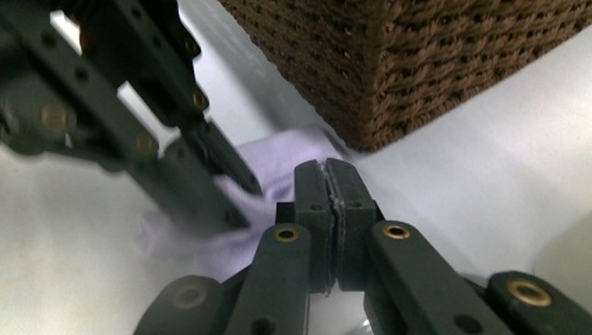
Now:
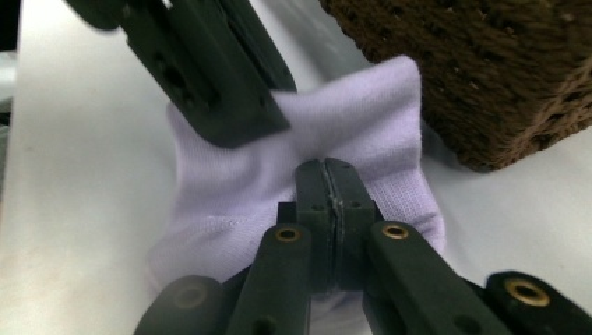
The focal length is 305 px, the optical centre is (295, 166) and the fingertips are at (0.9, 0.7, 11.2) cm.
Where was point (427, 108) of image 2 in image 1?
[323, 111]
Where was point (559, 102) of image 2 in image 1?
[390, 97]
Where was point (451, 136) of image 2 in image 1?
[340, 129]
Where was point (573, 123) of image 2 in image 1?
[419, 112]
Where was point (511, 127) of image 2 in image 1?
[363, 117]
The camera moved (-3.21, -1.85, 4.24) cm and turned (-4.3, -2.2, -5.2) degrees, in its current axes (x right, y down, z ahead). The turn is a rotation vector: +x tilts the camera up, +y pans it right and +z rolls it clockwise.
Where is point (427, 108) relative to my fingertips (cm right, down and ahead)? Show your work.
In image 1: (323, 111)
Lens distortion: small
With the camera's turn undone = (323, 111) rotated by (4.3, 2.2, 5.2) degrees = (341, 90)
Disparity in x = 341 - 427 = -86 px
Pixels from centre = 341 - 295 = 46 px
Depth = (focal length · move right - pixels from centre · move ahead) / disparity = (305 · (-3.21) - 46 · 4.24) / (-86) = (-979.05 - 195.04) / (-86) = -1174.09 / (-86) = 13.7 cm
Right of the camera = (x - centre x) · depth / focal length = (427 - 295) · 13.7 / 305 = 5.9 cm
Down from the camera = (y - centre y) · depth / focal length = (108 - 166) · 13.7 / 305 = -2.6 cm
From the fingertips = (right, down, depth) - fingertips = (5.9, -2.6, 13.7) - (0.9, 0.7, 11.2) = (5.0, -3.3, 2.5) cm
Is that point where the fingertips would close? no
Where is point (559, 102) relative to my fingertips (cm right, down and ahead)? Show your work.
In image 1: (390, 97)
Lens distortion: small
With the camera's turn undone = (390, 97) rotated by (4.3, 2.2, 5.2) degrees = (412, 81)
Disparity in x = 412 - 559 = -147 px
Pixels from centre = 412 - 295 = 117 px
Depth = (focal length · move right - pixels from centre · move ahead) / disparity = (305 · (-3.21) - 117 · 4.24) / (-147) = (-979.05 - 496.08) / (-147) = -1475.13 / (-147) = 10.0 cm
Right of the camera = (x - centre x) · depth / focal length = (559 - 295) · 10.0 / 305 = 8.7 cm
Down from the camera = (y - centre y) · depth / focal length = (102 - 166) · 10.0 / 305 = -2.1 cm
From the fingertips = (right, down, depth) - fingertips = (8.7, -2.1, 10.0) - (0.9, 0.7, 11.2) = (7.8, -2.8, -1.2) cm
Is that point where the fingertips would close? no
